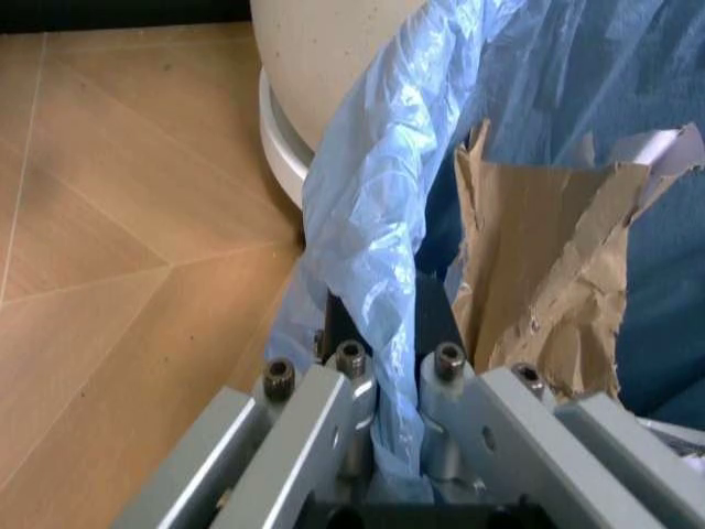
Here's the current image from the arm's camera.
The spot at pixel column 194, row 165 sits 55.6cm from the camera.
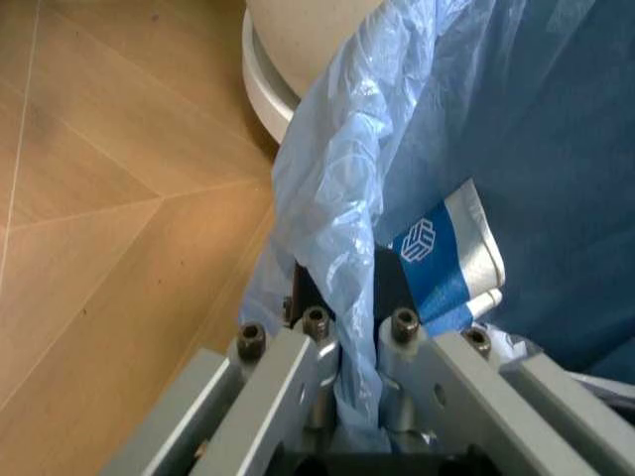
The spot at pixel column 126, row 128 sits 50.5cm from the camera.
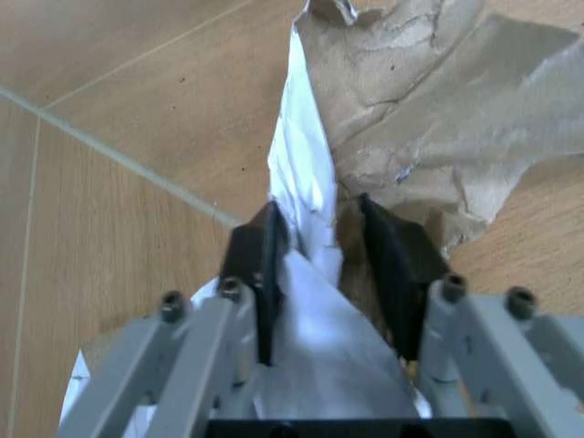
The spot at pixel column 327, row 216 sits 12.5cm from the camera.
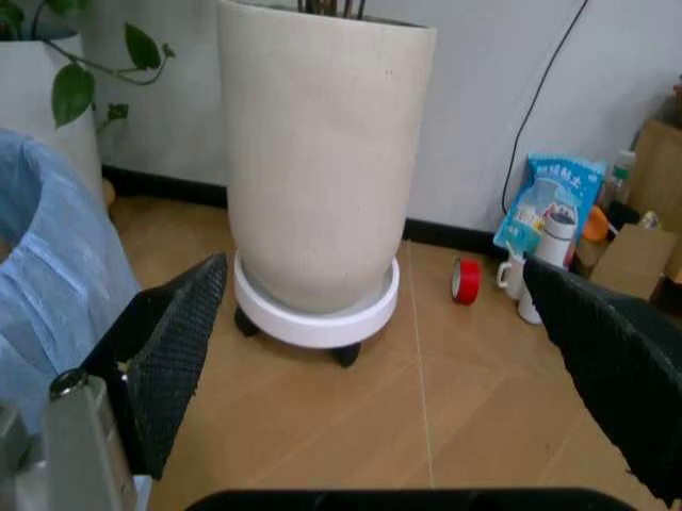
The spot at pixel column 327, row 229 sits 59.2cm from the camera.
